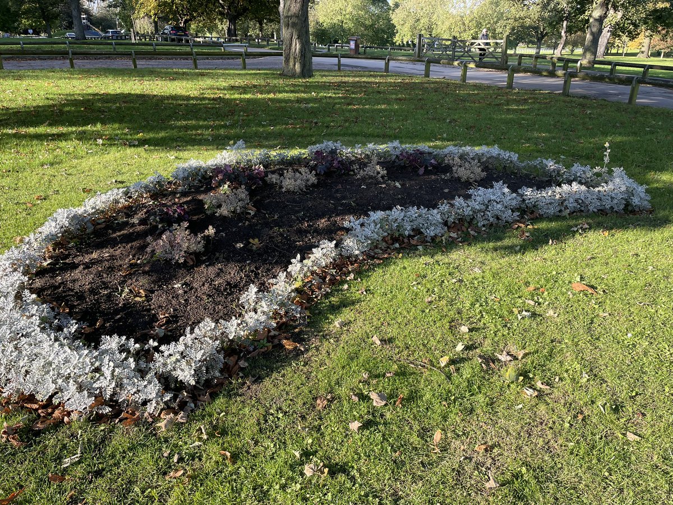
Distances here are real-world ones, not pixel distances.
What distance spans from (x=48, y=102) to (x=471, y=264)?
36.0 feet

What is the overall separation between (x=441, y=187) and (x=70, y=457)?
5.37 meters

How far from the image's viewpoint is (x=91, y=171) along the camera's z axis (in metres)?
7.48

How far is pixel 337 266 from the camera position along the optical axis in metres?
4.77

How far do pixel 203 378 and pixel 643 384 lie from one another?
10.7 ft

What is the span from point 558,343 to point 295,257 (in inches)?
103

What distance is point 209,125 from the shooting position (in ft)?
33.3

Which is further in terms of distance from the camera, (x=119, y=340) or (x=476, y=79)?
(x=476, y=79)

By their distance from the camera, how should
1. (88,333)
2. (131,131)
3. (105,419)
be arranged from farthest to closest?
1. (131,131)
2. (88,333)
3. (105,419)

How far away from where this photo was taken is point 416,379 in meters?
3.35

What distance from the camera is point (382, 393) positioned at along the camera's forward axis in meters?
3.22

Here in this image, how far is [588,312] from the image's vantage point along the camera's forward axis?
4078 millimetres

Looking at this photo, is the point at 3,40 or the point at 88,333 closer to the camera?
the point at 88,333

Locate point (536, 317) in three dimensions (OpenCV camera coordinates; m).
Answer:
(1.85, 0.60, 4.05)

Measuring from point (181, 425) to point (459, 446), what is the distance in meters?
1.84

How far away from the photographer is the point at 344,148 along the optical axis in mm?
7250

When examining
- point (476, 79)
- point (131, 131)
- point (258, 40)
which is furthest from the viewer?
point (258, 40)

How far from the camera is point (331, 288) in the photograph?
14.6 ft

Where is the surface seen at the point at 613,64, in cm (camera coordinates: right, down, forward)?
(1025, -694, 1627)

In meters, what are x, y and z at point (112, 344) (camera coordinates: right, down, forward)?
(-1.64, 0.68, 3.22)

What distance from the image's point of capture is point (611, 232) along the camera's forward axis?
562 centimetres

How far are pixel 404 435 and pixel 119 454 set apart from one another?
71.4 inches
